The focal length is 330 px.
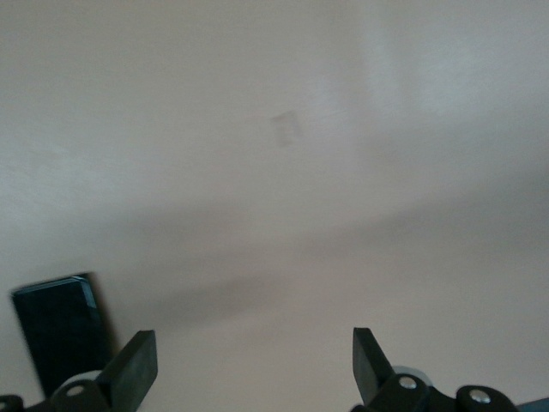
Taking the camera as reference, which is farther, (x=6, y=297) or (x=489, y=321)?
(x=489, y=321)

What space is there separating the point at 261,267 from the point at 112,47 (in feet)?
0.788

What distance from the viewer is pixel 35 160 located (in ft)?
0.985

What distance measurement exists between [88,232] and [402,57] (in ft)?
1.106

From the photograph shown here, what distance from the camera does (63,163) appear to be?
30.2 centimetres

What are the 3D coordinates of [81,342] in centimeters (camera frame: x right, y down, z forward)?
(-19.0, 13.0, 32.0)

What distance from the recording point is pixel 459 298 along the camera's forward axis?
13.58 inches

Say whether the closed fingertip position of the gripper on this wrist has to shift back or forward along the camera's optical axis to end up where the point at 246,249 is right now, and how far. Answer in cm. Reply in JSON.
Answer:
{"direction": "forward", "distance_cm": 16.0}

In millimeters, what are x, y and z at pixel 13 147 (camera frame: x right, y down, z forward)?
(-238, -56, 297)

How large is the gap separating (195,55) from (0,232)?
245mm

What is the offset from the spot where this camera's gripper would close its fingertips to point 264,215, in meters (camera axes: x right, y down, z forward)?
(-0.002, -0.057, 0.157)

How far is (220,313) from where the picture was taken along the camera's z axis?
0.333 metres

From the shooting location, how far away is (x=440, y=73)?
0.310 meters

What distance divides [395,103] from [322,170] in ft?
0.302

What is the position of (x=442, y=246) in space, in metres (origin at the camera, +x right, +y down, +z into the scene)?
(0.167, 0.038, 0.336)

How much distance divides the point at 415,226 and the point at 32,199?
1.204ft

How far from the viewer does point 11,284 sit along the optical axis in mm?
317

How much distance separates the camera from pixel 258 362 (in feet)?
1.123

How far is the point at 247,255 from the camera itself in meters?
0.326

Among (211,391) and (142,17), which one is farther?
(211,391)

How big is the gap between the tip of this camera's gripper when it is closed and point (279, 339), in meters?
0.190

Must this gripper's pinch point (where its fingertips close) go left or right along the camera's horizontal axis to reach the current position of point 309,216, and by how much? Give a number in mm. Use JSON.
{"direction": "right", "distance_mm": 41}

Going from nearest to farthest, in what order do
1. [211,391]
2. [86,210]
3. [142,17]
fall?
[142,17], [86,210], [211,391]

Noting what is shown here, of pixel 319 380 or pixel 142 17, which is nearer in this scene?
pixel 142 17

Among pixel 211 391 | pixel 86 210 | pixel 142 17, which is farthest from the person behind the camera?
pixel 211 391

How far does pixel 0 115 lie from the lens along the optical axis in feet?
0.960

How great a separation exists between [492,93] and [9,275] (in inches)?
19.44
